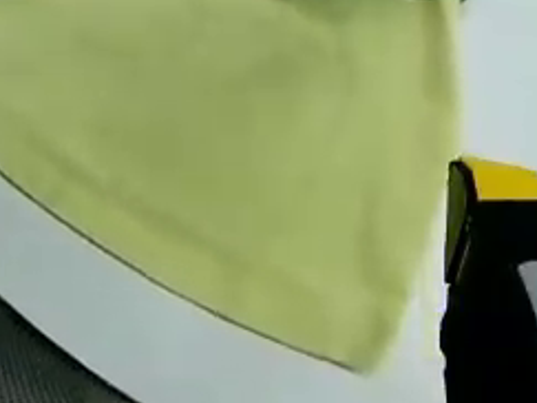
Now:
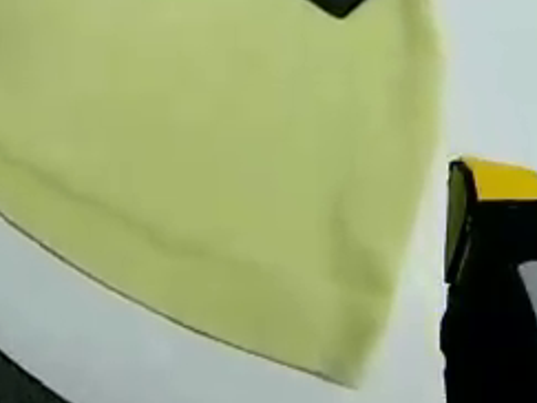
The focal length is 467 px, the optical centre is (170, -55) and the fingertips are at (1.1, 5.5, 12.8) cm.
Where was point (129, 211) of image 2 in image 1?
[171, 213]
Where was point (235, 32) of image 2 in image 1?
[275, 60]
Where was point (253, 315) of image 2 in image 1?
[274, 307]
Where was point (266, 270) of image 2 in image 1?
[295, 272]
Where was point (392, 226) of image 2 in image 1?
[407, 240]
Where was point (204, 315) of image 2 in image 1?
[229, 304]
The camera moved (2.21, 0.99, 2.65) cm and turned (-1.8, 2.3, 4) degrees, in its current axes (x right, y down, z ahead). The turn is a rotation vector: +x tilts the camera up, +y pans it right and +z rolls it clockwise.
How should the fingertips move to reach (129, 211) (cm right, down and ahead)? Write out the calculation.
Match in image 1: (171, 213)
Lens distortion: too large to triangulate
Estimated depth ~ 18.2 cm
Right of the camera ~ -1.8 cm
Down from the camera ~ 11.7 cm
Offset = (right, down, depth) - fingertips = (-1.8, 11.7, 18.2) - (1.1, 5.5, 12.8) = (-2.9, 6.2, 5.4) cm
Between the fingers? no
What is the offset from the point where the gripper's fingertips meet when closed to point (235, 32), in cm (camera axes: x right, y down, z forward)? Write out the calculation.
Match in image 1: (275, 60)
Lens distortion: too large to triangulate
Estimated depth ~ 24.9 cm
Right of the camera = (x - centre x) * depth / focal length = (235 - 170) * 24.9 / 467 = 3.5 cm
Down from the camera = (y - centre y) * depth / focal length = (32 - (-55)) * 24.9 / 467 = 4.6 cm
Offset = (right, down, depth) - fingertips = (3.5, 4.6, 24.9) - (1.1, 5.5, 12.8) = (2.4, -0.9, 12.1) cm
Between the fingers? no
